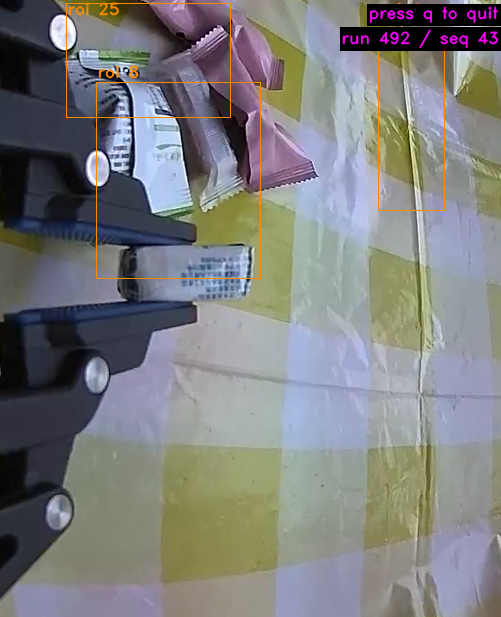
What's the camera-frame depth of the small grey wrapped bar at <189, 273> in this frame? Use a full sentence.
In camera coordinates, the small grey wrapped bar at <189, 273> has a depth of 0.111 m.
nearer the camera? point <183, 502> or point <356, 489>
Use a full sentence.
Between point <356, 489> and point <183, 502>, the nearer to the camera turns out to be point <183, 502>.
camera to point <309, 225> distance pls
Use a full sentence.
The camera sees point <309, 225> at a depth of 0.219 m.
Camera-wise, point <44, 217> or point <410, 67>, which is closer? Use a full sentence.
Of point <44, 217> and point <410, 67>, the shallower in depth is point <44, 217>.
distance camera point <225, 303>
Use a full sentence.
From where the picture was taken, point <225, 303> is about 0.182 m away.
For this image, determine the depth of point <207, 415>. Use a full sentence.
Point <207, 415> lies at roughly 0.168 m from the camera.
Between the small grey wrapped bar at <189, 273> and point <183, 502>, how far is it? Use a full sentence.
The segment joining point <183, 502> and the small grey wrapped bar at <189, 273> has a length of 0.093 m.
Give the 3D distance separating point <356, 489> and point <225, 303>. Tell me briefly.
Straight-line distance, point <356, 489> to point <225, 303>: 0.112 m.
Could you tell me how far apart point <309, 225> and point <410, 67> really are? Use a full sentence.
distance from point <309, 225> to point <410, 67> is roughly 0.207 m
